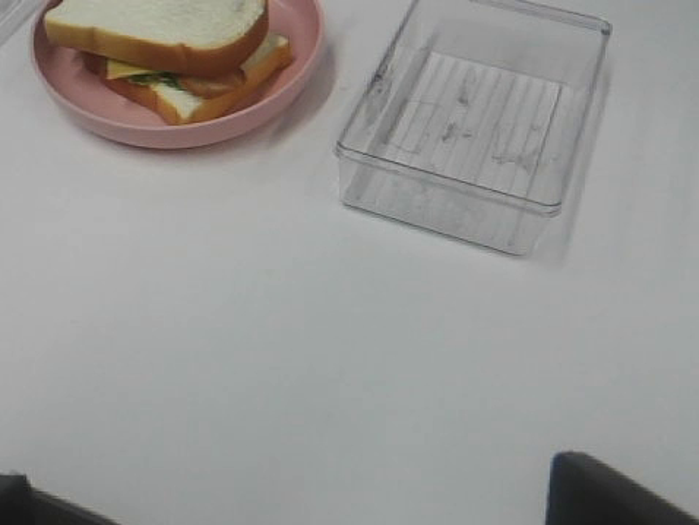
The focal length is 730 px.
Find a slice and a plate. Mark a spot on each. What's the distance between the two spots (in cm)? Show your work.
Slice: at (187, 37), depth ≈ 46.8 cm
Plate: at (100, 110), depth ≈ 50.2 cm
Gap across the image ≈ 7.4 cm
Depth gap = 50.2 − 46.8 = 3.4 cm
Total distance = √(gap across the image² + depth gap²) = √(7.4² + 3.4²) = 8.1 cm
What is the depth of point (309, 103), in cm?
51.8
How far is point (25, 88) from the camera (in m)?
0.524
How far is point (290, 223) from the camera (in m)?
0.456
